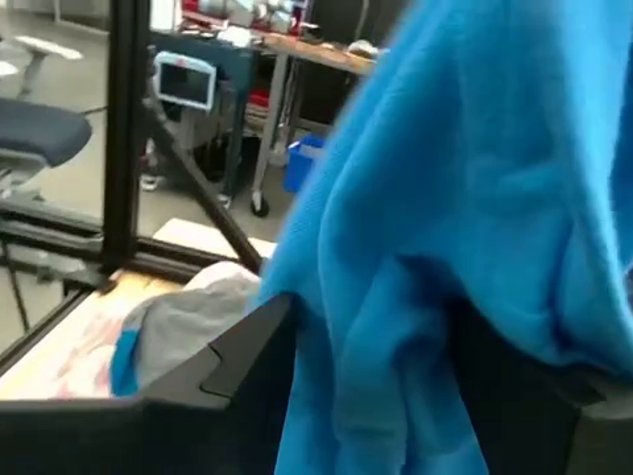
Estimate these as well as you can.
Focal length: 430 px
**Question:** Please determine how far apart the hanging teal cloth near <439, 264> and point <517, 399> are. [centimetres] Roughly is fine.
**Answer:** about 3 cm

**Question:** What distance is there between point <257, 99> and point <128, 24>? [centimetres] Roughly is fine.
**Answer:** about 228 cm

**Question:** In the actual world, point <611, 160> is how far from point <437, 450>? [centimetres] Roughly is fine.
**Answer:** about 7 cm

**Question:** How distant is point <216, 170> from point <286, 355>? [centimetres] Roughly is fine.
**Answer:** about 269 cm

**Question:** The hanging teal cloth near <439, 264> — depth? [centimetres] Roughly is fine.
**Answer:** about 9 cm

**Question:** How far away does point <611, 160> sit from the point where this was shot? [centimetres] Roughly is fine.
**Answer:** about 7 cm

